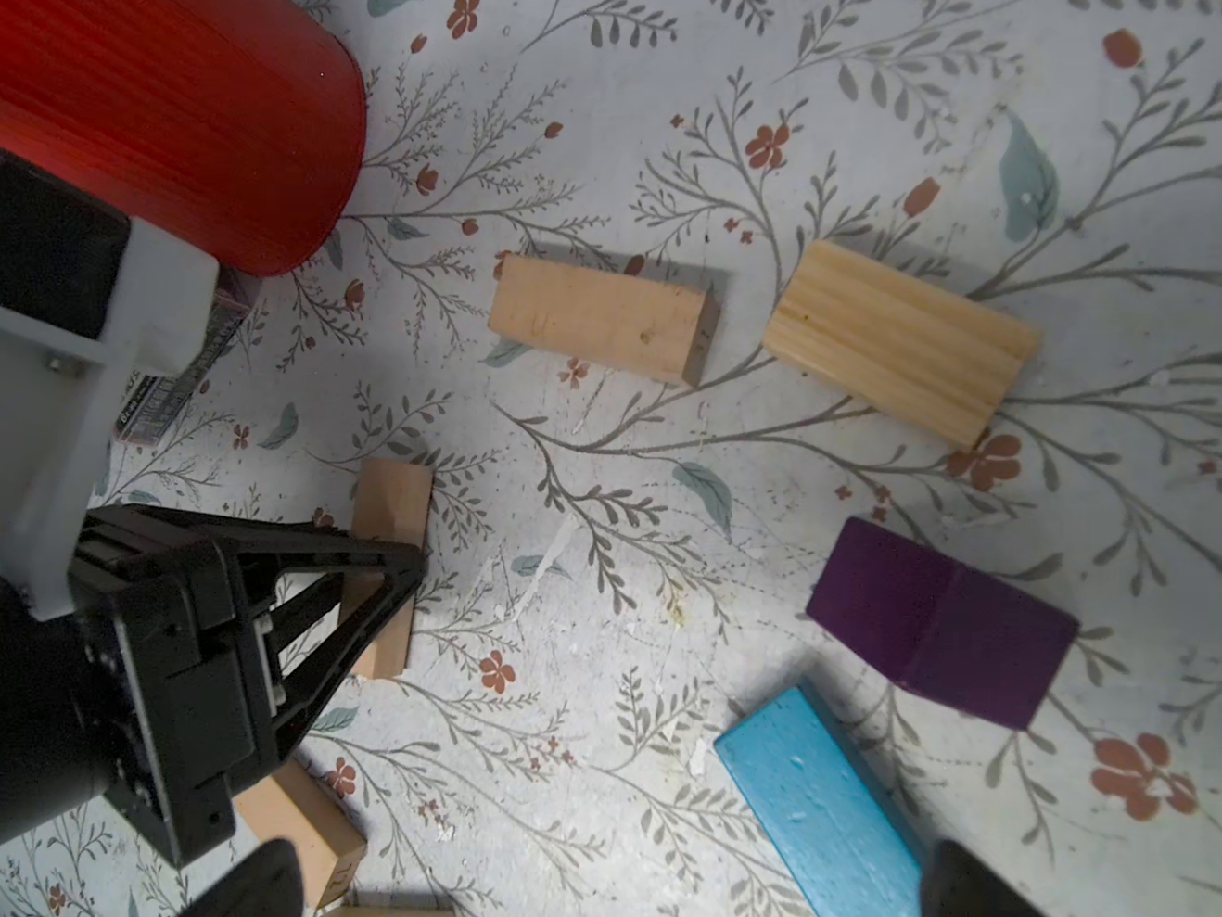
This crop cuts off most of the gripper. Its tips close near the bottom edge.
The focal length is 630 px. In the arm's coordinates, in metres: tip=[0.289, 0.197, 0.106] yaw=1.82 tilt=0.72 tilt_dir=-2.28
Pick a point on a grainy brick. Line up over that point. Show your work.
Grainy brick: at (897, 344)
Going straight down, the gripper lands at: (744, 749)
Gap right in the image ≈ 0.042 m
Gap up in the image ≈ 0.098 m
Image right, in the arm's axes = (cos(yaw), sin(yaw)) = (cos(1.82), sin(1.82)) = (-0.247, 0.969)
Image up, in the arm's axes = (-sin(yaw), cos(yaw)) = (-0.969, -0.247)
Move = gap right × image right + gap up × image up = 0.042 × (-0.247, 0.969) + 0.098 × (-0.969, -0.247) = (-0.105, 0.016) m
Goal = tip + move = (0.289, 0.197) + (-0.105, 0.016) = (0.184, 0.213) m
Distance to move = √((-0.105)² + 0.016²) = 0.106 m
Lined up already (within 0.02 m)? 0.106 ≥ 0.02, so no
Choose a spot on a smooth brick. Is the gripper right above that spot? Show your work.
Smooth brick: at (600, 316)
Going straight down, the gripper lands at: (744, 749)
Gap right in the image ≈ -0.042 m
Gap up in the image ≈ 0.119 m
Image right, in the arm's axes = (cos(yaw), sin(yaw)) = (cos(1.82), sin(1.82)) = (-0.247, 0.969)
Image up, in the arm's axes = (-sin(yaw), cos(yaw)) = (-0.969, -0.247)
Move = gap right × image right + gap up × image up = -0.042 × (-0.247, 0.969) + 0.119 × (-0.969, -0.247) = (-0.105, -0.070) m
Goal = tip + move = (0.289, 0.197) + (-0.105, -0.070) = (0.184, 0.127) m
Distance to move = √((-0.105)² + (-0.070)²) = 0.126 m
Lined up (within 0.02 m)? 0.126 ≥ 0.02, so no
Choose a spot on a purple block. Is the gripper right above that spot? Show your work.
Purple block: at (938, 622)
Going straight down, the gripper lands at: (744, 749)
Gap right in the image ≈ 0.049 m
Gap up in the image ≈ 0.033 m
Image right, in the arm's axes = (cos(yaw), sin(yaw)) = (cos(1.82), sin(1.82)) = (-0.247, 0.969)
Image up, in the arm's axes = (-sin(yaw), cos(yaw)) = (-0.969, -0.247)
Move = gap right × image right + gap up × image up = 0.049 × (-0.247, 0.969) + 0.033 × (-0.969, -0.247) = (-0.044, 0.039) m
Goal = tip + move = (0.289, 0.197) + (-0.044, 0.039) = (0.245, 0.236) m
Distance to move = √((-0.044)² + 0.039²) = 0.059 m
Lined up (within 0.02 m)? 0.059 ≥ 0.02, so no
